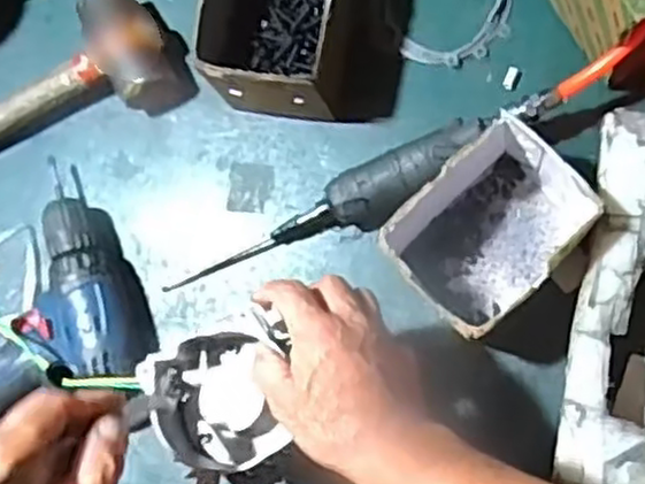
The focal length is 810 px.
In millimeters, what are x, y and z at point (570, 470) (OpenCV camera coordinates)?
(185, 172, 575)

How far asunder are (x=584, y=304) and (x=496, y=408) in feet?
0.401

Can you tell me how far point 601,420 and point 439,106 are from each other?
30.2 centimetres

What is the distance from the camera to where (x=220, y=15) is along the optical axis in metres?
0.721

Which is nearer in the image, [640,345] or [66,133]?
[640,345]

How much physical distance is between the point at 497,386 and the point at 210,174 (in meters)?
0.310

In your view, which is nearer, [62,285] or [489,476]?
[489,476]

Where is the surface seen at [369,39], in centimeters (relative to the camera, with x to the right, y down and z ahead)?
(4.4, -17.7, 72.1)

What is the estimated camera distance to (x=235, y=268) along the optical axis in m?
0.725

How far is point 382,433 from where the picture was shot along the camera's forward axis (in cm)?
45.8

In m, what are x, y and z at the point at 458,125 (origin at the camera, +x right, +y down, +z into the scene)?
(0.110, -0.093, 0.644)

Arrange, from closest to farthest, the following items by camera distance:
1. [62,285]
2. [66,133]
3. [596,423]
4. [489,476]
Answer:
1. [489,476]
2. [596,423]
3. [62,285]
4. [66,133]

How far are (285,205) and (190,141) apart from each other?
0.333 feet

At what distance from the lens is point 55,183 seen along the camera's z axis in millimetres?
751

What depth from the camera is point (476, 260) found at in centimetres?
67.2

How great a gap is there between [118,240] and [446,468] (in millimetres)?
422

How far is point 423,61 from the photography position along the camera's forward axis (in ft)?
2.328

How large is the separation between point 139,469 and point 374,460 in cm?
32.1

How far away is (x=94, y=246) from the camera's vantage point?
0.716 meters

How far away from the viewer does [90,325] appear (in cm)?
69.1

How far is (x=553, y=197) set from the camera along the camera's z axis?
66.3cm

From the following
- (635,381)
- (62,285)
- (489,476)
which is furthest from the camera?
(62,285)

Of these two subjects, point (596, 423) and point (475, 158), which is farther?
point (475, 158)
